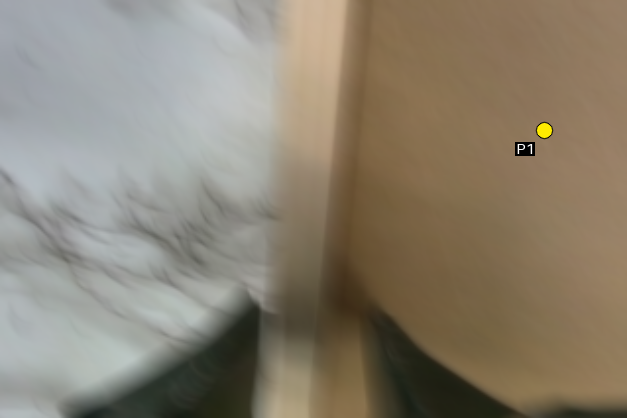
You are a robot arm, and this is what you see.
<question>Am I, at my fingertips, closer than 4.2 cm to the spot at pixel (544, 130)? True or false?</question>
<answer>false</answer>
